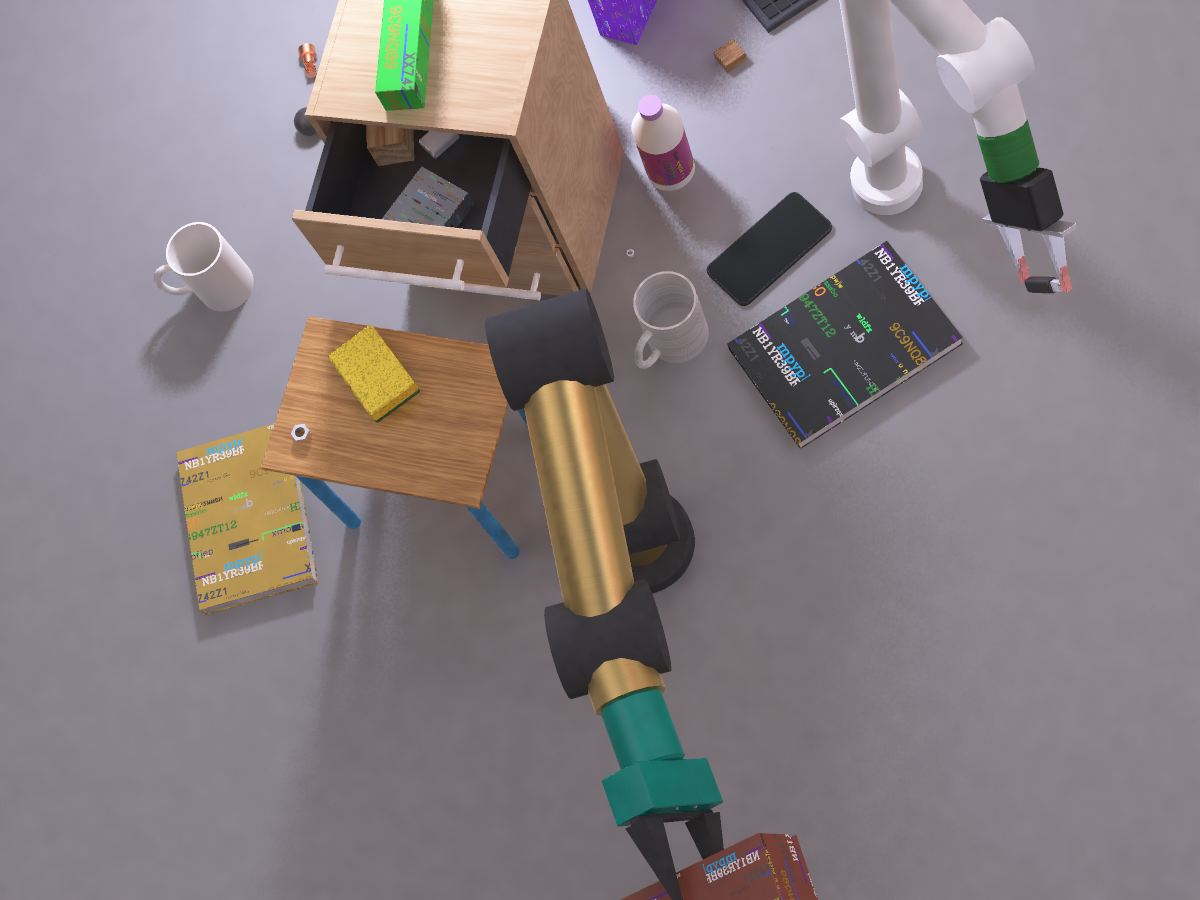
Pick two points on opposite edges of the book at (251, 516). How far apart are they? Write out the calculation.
Actual size ≈ 15.9 cm
Edge pixels: (187, 528), (304, 507)
Size in the image = √((304 - 187)² + (528 - 507)²) = 119 px
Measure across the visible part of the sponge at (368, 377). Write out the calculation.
Actual size ≈ 6.2 cm
Edge pixels: (352, 389), (395, 357)
Size in the image = √((395 - 352)² + (389 - 357)²) = 54 px
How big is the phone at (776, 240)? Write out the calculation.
Actual size ≈ 16.0 cm
Edge pixels: (723, 289), (814, 208)
Size in the image = √((814 - 723)² + (289 - 208)²) = 122 px
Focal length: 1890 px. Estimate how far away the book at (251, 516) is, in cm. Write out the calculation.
Depth = focal length · actual size / size in the image = 1890 · 15.9 / 119 = 252.5 cm
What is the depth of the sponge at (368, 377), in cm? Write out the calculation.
Depth = focal length · actual size / size in the image = 1890 · 6.2 / 54 = 217.0 cm
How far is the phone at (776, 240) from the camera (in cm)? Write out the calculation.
Depth = focal length · actual size / size in the image = 1890 · 16.0 / 122 = 247.9 cm
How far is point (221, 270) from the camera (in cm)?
249.1
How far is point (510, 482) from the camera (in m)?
2.405
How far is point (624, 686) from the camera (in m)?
1.910
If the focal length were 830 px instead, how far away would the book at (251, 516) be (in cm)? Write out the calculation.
Depth = focal length · actual size / size in the image = 830 · 15.9 / 119 = 110.9 cm
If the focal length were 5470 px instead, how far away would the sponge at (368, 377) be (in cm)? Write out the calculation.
Depth = focal length · actual size / size in the image = 5470 · 6.2 / 54 = 628.0 cm
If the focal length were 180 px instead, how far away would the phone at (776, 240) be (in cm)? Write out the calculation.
Depth = focal length · actual size / size in the image = 180 · 16.0 / 122 = 23.6 cm
